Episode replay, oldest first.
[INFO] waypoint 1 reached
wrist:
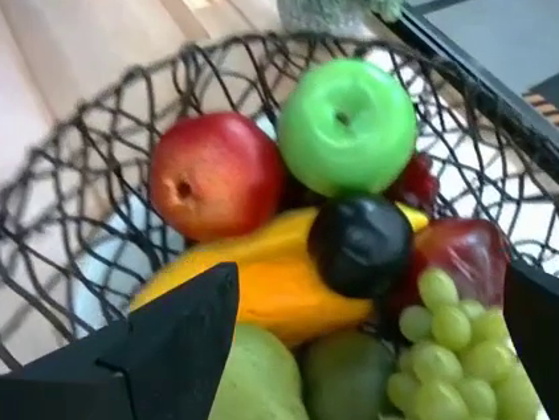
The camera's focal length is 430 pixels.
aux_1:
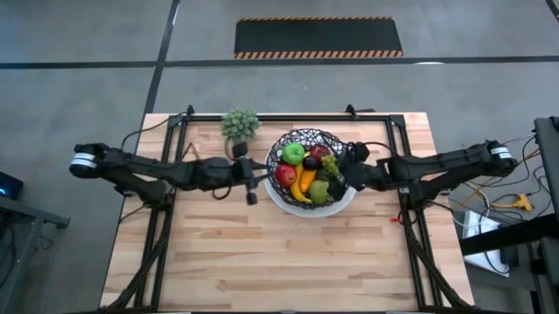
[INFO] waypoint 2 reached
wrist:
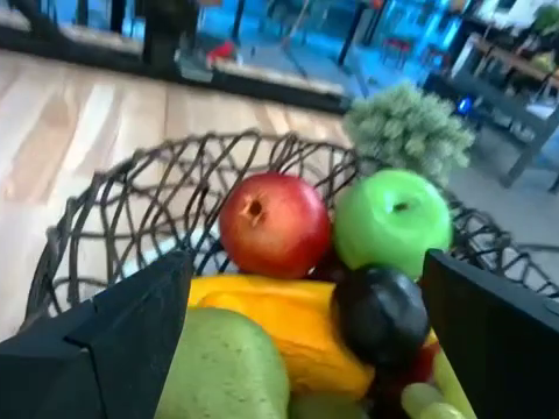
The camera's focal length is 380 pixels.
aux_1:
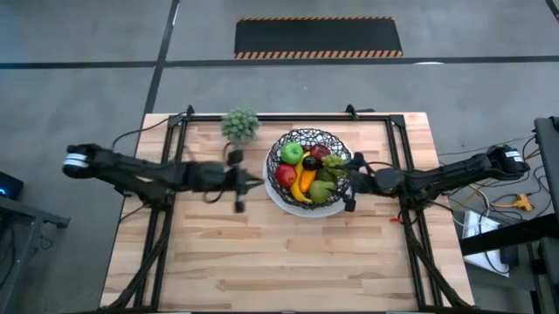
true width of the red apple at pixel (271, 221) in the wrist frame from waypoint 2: 7.8 centimetres
